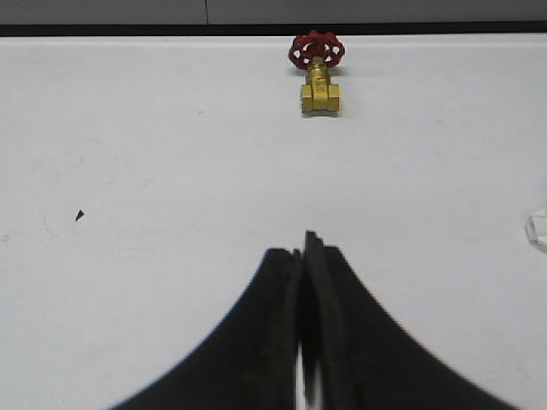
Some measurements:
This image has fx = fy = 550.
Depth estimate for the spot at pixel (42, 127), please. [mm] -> 485 millimetres from the camera.
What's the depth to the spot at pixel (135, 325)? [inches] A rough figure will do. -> Close to 14 inches.
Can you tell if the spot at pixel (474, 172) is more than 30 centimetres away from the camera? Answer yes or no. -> Yes.
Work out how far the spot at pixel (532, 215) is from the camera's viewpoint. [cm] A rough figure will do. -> I'd estimate 40 centimetres.
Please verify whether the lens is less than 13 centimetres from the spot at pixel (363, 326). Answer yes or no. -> Yes.
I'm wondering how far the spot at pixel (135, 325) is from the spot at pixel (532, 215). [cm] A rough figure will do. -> ~29 centimetres
